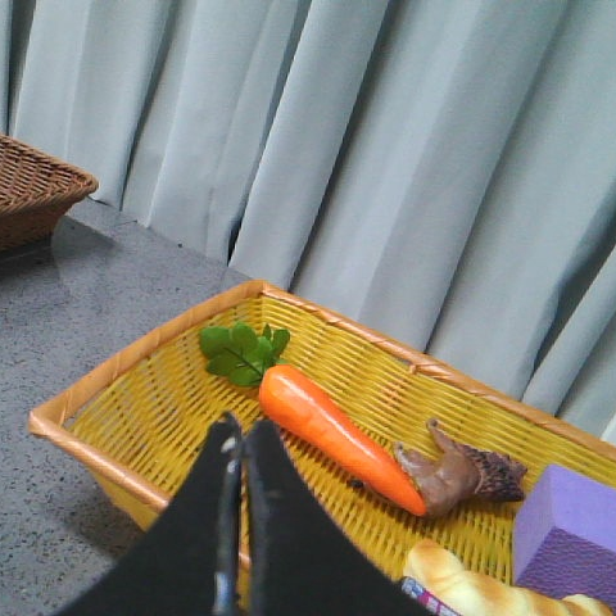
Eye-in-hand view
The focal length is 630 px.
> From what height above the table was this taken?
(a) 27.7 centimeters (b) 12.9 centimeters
(a) 27.7 centimeters
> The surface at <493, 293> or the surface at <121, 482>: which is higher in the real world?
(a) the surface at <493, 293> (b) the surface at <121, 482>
(a) the surface at <493, 293>
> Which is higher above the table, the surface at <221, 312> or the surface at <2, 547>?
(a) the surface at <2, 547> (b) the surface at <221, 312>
(b) the surface at <221, 312>
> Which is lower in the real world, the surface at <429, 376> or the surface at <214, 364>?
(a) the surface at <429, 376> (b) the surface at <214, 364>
(b) the surface at <214, 364>
